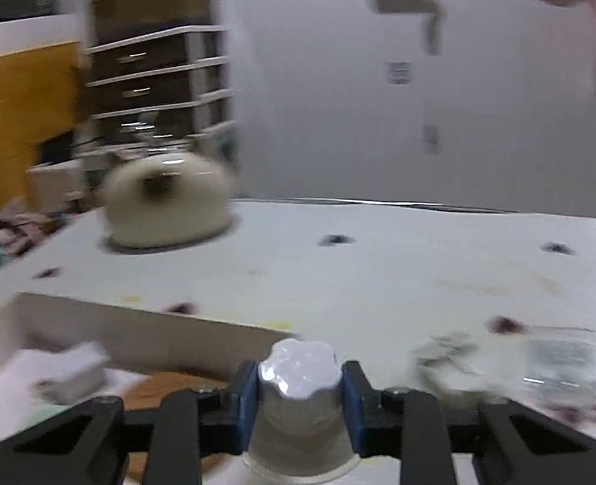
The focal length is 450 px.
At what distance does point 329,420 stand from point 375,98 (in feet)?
3.58

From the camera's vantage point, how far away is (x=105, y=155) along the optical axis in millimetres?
1072

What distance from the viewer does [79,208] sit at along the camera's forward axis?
1085 millimetres

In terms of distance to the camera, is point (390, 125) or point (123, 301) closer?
point (123, 301)

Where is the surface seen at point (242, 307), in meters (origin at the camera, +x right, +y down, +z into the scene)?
(-0.050, 0.058, 0.404)

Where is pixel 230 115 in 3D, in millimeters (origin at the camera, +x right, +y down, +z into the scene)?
(-192, -359, 1230)

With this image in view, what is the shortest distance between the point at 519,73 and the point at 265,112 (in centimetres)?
68.5

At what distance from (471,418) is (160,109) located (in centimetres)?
109.8

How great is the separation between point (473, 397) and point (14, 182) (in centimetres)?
129.1

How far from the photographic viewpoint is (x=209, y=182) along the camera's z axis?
0.52m

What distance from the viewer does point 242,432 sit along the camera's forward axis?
9.1 centimetres

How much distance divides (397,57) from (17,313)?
3.315ft

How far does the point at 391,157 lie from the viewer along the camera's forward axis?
1.16 meters

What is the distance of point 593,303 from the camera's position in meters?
0.35

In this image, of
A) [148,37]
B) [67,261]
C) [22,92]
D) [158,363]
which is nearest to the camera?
[158,363]

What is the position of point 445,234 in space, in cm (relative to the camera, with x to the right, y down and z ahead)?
(16.9, -1.0, 49.8)

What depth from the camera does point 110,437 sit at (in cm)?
7.3

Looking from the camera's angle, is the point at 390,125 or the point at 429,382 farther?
the point at 390,125

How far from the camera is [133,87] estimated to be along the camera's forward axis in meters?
1.04

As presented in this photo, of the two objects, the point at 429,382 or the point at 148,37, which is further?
the point at 148,37

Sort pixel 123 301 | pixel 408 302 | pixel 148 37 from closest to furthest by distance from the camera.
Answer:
pixel 408 302
pixel 123 301
pixel 148 37

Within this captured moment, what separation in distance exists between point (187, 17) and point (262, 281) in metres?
0.83

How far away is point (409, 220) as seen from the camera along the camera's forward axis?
1.770ft
